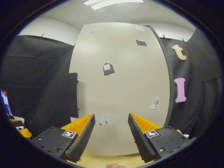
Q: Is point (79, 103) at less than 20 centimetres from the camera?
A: No
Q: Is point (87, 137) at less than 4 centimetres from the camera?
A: No
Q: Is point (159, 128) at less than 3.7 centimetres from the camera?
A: No
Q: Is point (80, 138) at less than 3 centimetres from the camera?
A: No
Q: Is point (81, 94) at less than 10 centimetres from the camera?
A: No
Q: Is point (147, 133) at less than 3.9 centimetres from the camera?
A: No
